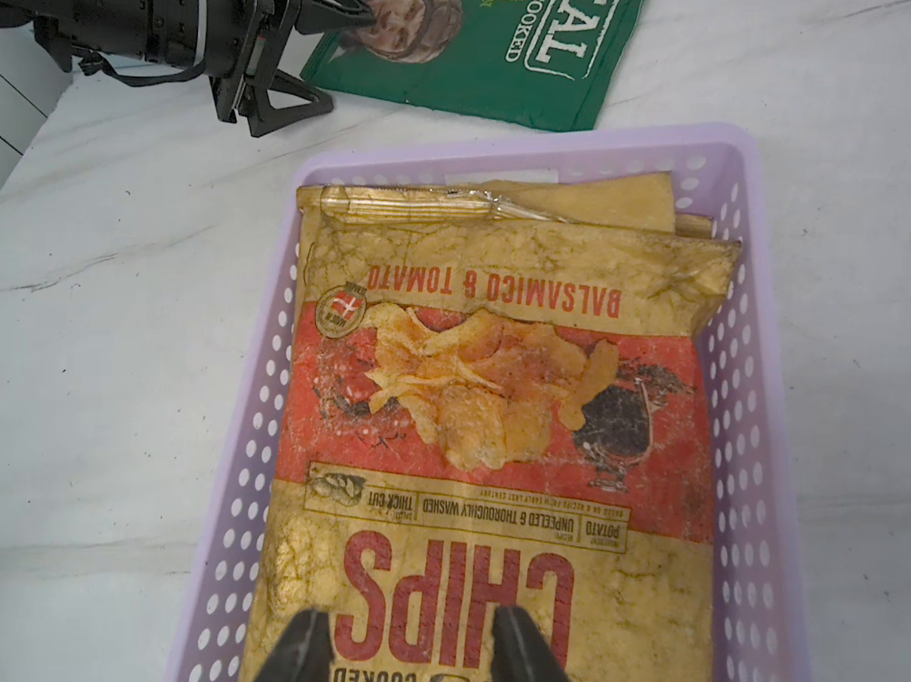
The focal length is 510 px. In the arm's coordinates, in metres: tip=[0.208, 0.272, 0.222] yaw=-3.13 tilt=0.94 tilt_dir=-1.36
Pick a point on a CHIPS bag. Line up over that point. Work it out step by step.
CHIPS bag: pixel (487, 404)
Going straight down, the gripper lands at: (512, 617)
Gap right in the image ≈ 0.001 m
Gap up in the image ≈ 0.090 m
Image right, in the arm's axes = (cos(yaw), sin(yaw)) = (cos(-3.13), sin(-3.13)) = (-1.000, -0.012)
Image up, in the arm's axes = (-sin(yaw), cos(yaw)) = (0.012, -1.000)
Move = gap right · image right + gap up · image up = 0.001 · (-1.000, -0.012) + 0.090 · (0.012, -1.000) = (0.000, -0.090) m
Target = tip + move = (0.208, 0.272) + (0.000, -0.090) = (0.208, 0.182) m
Length of the move = √(0.000² + (-0.090)²) = 0.090 m
Lined up before the move (within 0.02 m)? 0.090 ≥ 0.02, so no
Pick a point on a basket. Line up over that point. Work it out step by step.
Basket: pixel (530, 159)
Going straight down, the gripper lands at: (512, 617)
Gap right in the image ≈ 0.036 m
Gap up in the image ≈ 0.221 m
Image right, in the arm's axes = (cos(yaw), sin(yaw)) = (cos(-3.13), sin(-3.13)) = (-1.000, -0.012)
Image up, in the arm's axes = (-sin(yaw), cos(yaw)) = (0.012, -1.000)
Move = gap right · image right + gap up · image up = 0.036 · (-1.000, -0.012) + 0.221 · (0.012, -1.000) = (-0.033, -0.221) m
Target = tip + move = (0.208, 0.272) + (-0.033, -0.221) = (0.175, 0.051) m
Length of the move = √((-0.033)² + (-0.221)²) = 0.223 m
Lined up before the move (within 0.02 m)? 0.223 ≥ 0.02, so no
